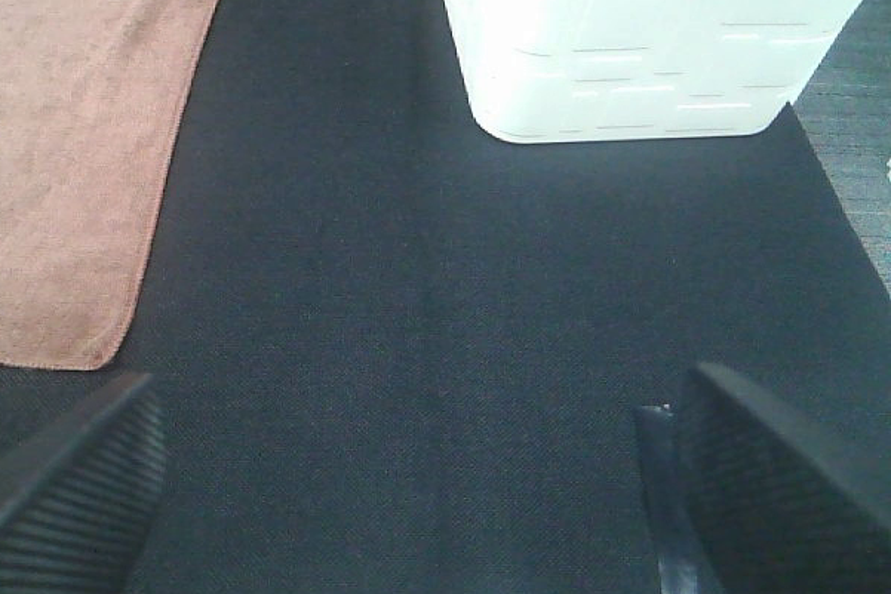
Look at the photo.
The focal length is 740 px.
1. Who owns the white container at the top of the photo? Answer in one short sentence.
I can't tell from the photo who owns it.
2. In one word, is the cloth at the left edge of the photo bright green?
Pinkish
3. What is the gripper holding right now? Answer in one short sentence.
The gripper doesn't appear to be holding anything.
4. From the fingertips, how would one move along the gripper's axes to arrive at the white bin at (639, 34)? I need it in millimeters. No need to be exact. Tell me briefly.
Shift 129 millimetres right, 27 millimetres up and 316 millimetres forward.
